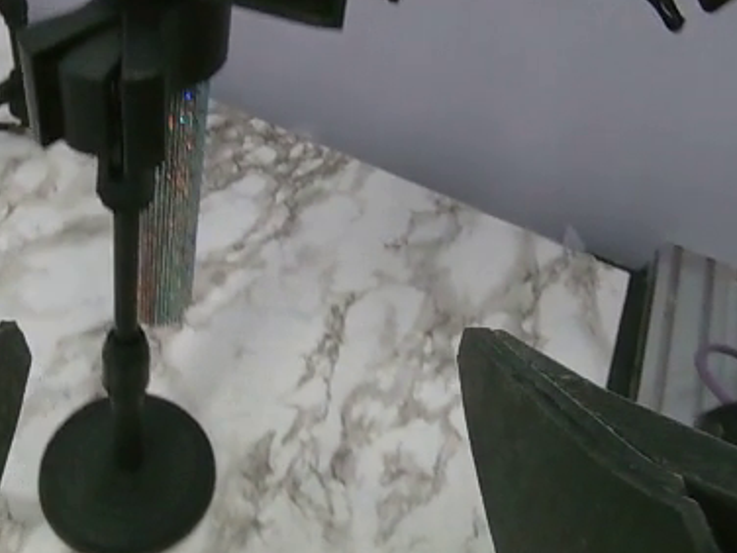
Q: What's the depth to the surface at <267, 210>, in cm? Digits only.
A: 65.6
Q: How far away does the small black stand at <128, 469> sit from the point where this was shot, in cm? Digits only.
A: 45.7
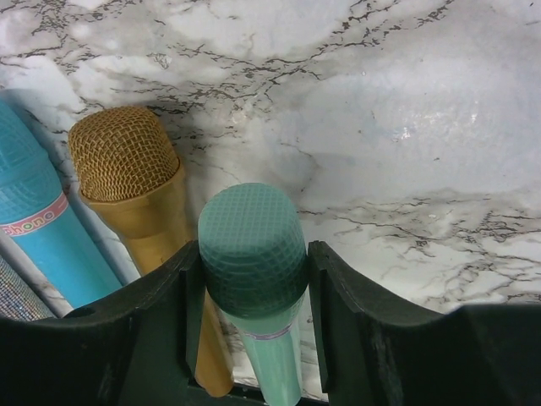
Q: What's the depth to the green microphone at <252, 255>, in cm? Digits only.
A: 12.1
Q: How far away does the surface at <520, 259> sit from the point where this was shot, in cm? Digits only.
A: 17.0
